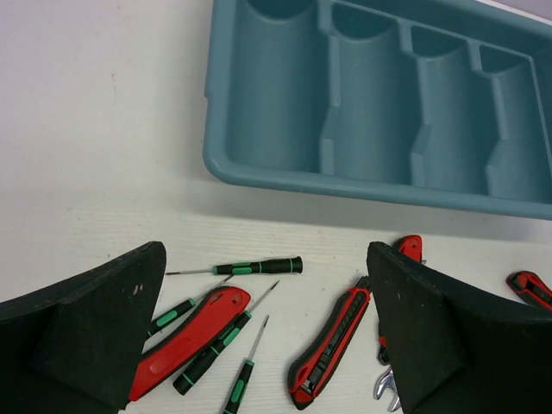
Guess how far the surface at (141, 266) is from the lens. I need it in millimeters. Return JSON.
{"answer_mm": 124}
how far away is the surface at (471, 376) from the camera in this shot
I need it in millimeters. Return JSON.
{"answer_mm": 70}
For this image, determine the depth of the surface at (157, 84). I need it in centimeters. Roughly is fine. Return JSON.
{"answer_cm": 40}
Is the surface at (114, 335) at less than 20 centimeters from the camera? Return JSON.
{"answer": true}
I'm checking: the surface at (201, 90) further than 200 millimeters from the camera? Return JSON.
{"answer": true}
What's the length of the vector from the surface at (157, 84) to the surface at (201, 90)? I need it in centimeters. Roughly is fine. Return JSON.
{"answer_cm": 5}
